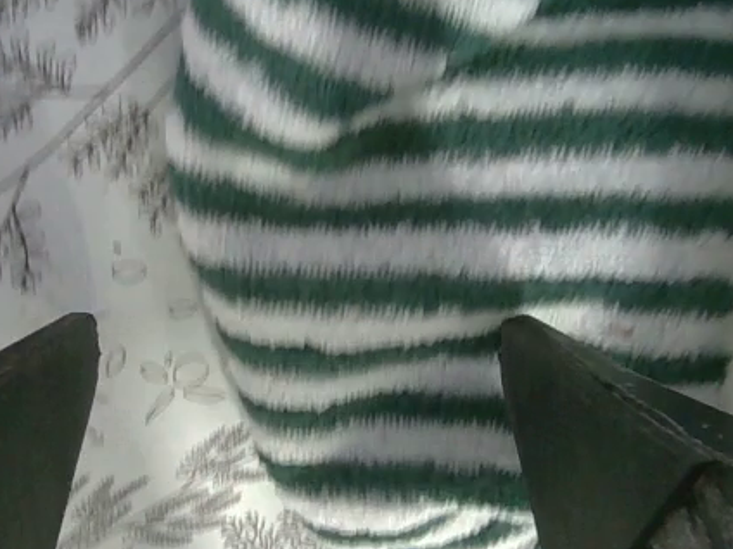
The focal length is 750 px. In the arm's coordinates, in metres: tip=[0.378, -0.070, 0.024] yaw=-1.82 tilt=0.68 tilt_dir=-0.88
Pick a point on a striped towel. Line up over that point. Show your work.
Striped towel: at (464, 121)
Where the gripper would land: (296, 329)
Gap right in the image ≈ 0.034 m
Gap up in the image ≈ 0.040 m
Image right, in the arm's axes = (cos(yaw), sin(yaw)) = (cos(-1.82), sin(-1.82)) = (-0.247, -0.969)
Image up, in the arm's axes = (-sin(yaw), cos(yaw)) = (0.969, -0.247)
Move = gap right × image right + gap up × image up = 0.034 × (-0.247, -0.969) + 0.040 × (0.969, -0.247) = (0.030, -0.043) m
New position = tip + move = (0.378, -0.070) + (0.030, -0.043) = (0.408, -0.113) m
Distance to move = √(0.030² + (-0.043)²) = 0.052 m
Lined up to begin with (within 0.02 m)? 0.052 ≥ 0.02, so no
